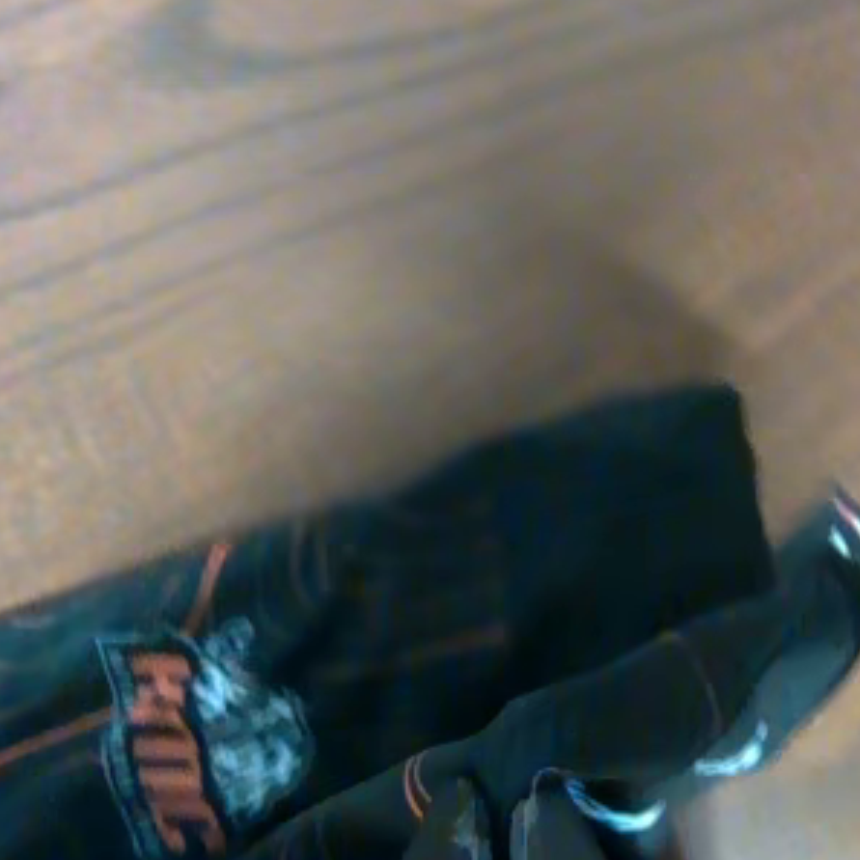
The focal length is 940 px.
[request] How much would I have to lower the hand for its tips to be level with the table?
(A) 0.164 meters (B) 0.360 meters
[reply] A
